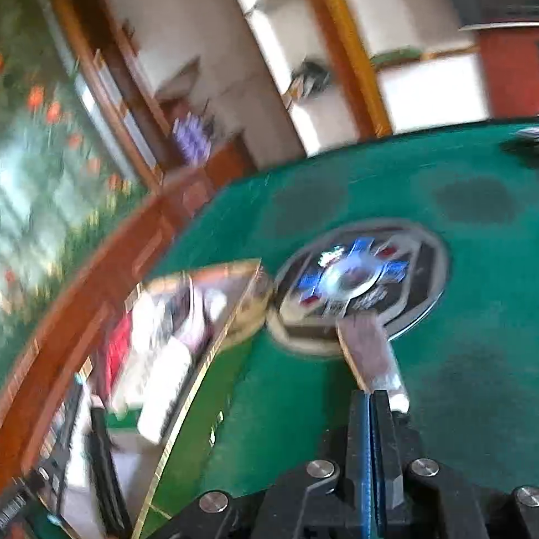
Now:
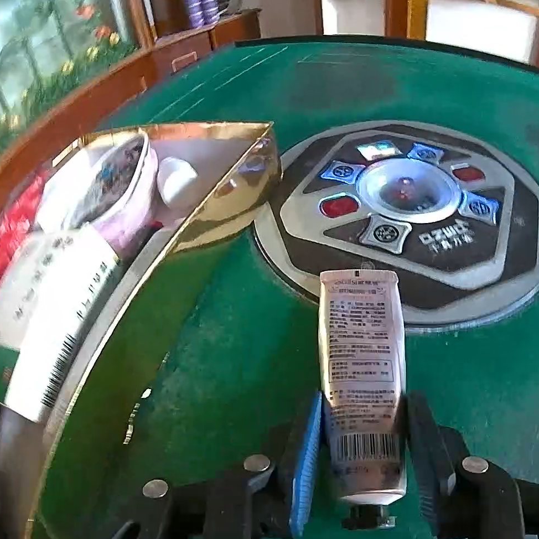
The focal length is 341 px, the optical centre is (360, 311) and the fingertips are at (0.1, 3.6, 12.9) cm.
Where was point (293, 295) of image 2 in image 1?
[294, 357]
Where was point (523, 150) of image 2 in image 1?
[430, 212]
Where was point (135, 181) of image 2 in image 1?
[192, 309]
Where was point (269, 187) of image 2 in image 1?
[271, 299]
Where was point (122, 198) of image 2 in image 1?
[186, 321]
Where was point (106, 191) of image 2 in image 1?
[174, 319]
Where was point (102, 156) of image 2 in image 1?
[162, 297]
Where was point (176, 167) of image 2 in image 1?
[214, 296]
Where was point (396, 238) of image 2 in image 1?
[342, 308]
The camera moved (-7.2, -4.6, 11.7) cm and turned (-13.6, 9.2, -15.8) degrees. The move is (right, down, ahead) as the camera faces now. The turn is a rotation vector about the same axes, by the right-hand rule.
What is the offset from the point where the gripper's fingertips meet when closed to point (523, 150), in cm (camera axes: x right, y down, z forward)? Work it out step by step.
Match in image 1: (430, 212)
Lens distortion: too large to triangulate
Depth ≈ 23.4 cm
Right of the camera ≈ 13.4 cm
Down from the camera ≈ -13.2 cm
Offset = (right, down, depth) − fingertips = (13.4, -13.2, 23.4) − (0.1, 3.6, 12.9) = (13.3, -16.8, 10.5) cm
Between the fingers? no
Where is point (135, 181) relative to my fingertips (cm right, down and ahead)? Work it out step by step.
Match in image 1: (192, 309)
Lens distortion: too large to triangulate
Depth ≈ 16.0 cm
Right of the camera ≈ -13.5 cm
Down from the camera ≈ -7.7 cm
Offset = (right, down, depth) − fingertips = (-13.5, -7.7, 16.0) − (0.1, 3.6, 12.9) = (-13.6, -11.3, 3.1) cm
Between the fingers? no
